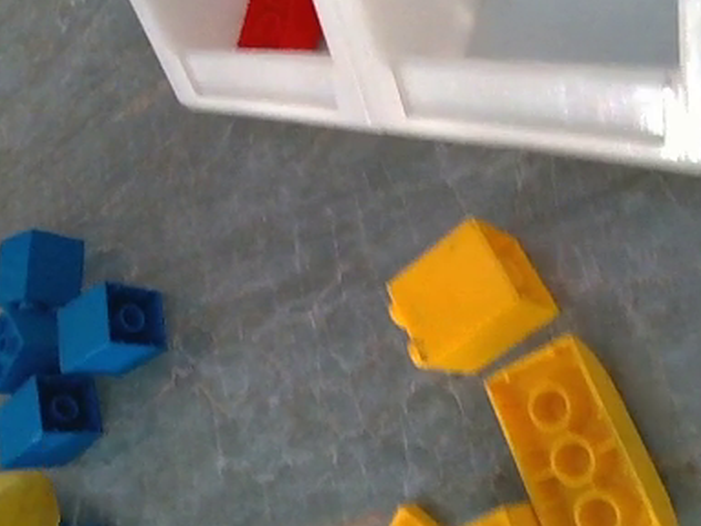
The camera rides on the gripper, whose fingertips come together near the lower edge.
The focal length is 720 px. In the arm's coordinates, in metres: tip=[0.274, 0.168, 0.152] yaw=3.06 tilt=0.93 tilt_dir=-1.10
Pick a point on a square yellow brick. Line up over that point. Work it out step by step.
Square yellow brick: pixel (473, 294)
Going straight down, the gripper lands at: (697, 478)
Error right in the picture ≈ -0.053 m
Error up in the picture ≈ 0.054 m
Picture right, in the arm's axes = (cos(yaw), sin(yaw)) = (cos(3.06), sin(3.06)) = (-0.997, 0.082)
Picture up, in the arm's axes = (-sin(yaw), cos(yaw)) = (-0.082, -0.997)
Move = error right × picture right + error up × picture up = -0.053 × (-0.997, 0.082) + 0.054 × (-0.082, -0.997) = (0.048, -0.058) m
New position = tip + move = (0.274, 0.168) + (0.048, -0.058) = (0.322, 0.110) m
Distance to move = √(0.048² + (-0.058)²) = 0.075 m
Already lined up (within 0.02 m)? 0.075 ≥ 0.02, so no
